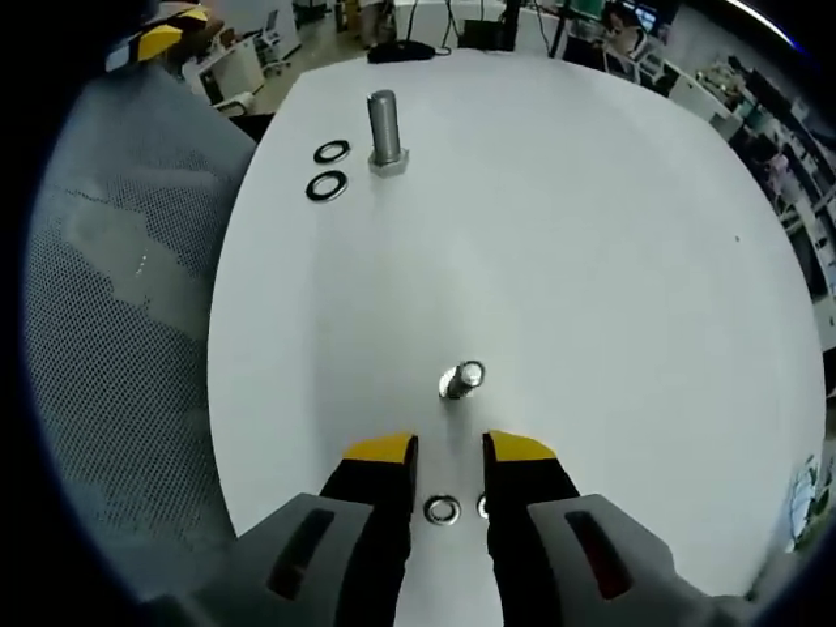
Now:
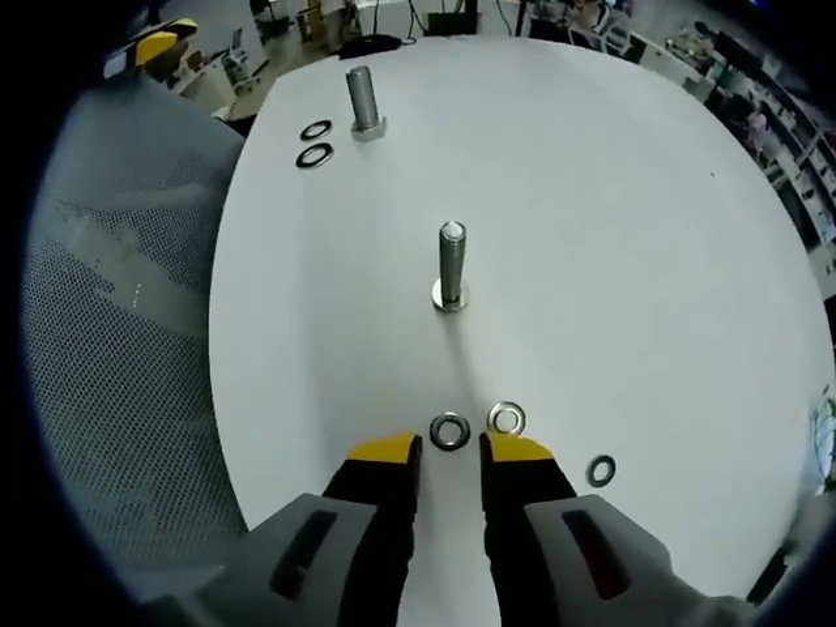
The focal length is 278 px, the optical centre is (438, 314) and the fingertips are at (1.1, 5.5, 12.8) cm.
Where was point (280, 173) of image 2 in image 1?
[288, 200]
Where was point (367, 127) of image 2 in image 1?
[387, 162]
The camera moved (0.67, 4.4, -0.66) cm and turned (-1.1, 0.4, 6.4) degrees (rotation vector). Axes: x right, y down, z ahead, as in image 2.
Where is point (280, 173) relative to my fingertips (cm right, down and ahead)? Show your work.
Match in image 1: (288, 200)
Lens distortion: too large to triangulate
Depth ≈ 19.9 cm
Right of the camera ≈ -14.5 cm
Down from the camera ≈ -13.0 cm
Offset = (right, down, depth) − fingertips = (-14.5, -13.0, 19.9) − (1.1, 5.5, 12.8) = (-15.6, -18.5, 7.1) cm
Would the fingertips close on that exact spot? no
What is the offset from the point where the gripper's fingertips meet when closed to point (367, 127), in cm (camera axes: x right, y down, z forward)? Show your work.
Match in image 1: (387, 162)
Lens distortion: too large to triangulate
Depth ≈ 19.5 cm
Right of the camera ≈ -6.2 cm
Down from the camera ≈ -16.3 cm
Offset = (right, down, depth) − fingertips = (-6.2, -16.3, 19.5) − (1.1, 5.5, 12.8) = (-7.3, -21.8, 6.7) cm
Would the fingertips close on that exact spot? no
